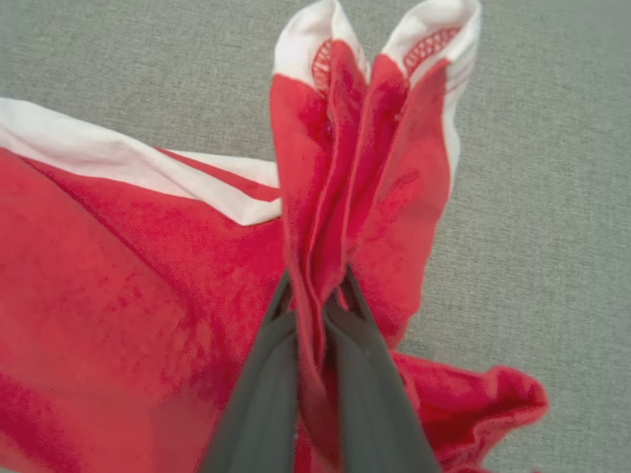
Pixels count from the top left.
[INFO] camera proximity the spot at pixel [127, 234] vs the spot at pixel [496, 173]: spot at pixel [127, 234]
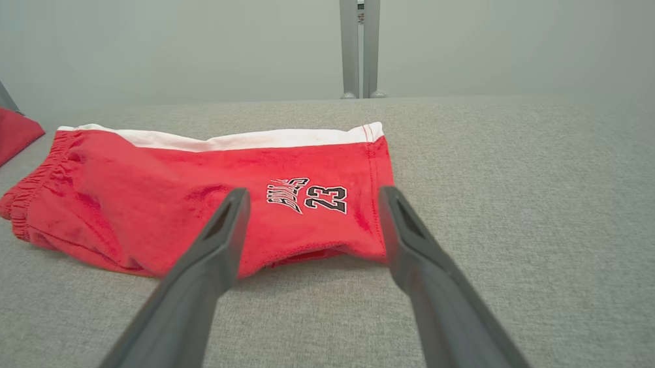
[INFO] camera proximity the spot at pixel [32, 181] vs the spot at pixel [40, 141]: spot at pixel [32, 181]
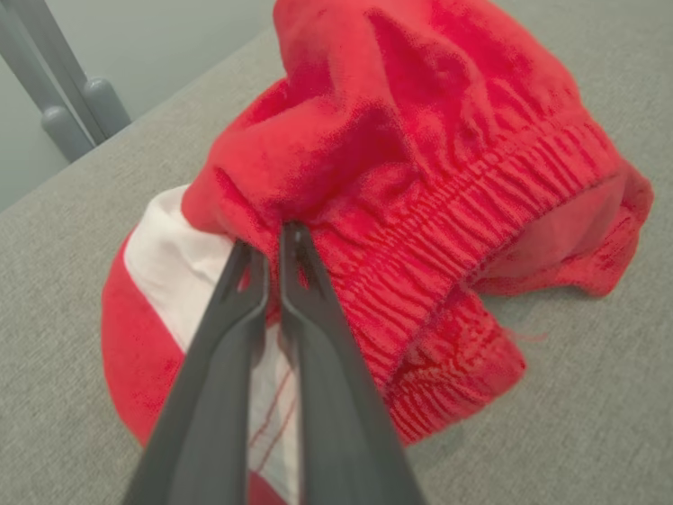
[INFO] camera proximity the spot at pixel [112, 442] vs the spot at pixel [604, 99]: spot at pixel [112, 442]
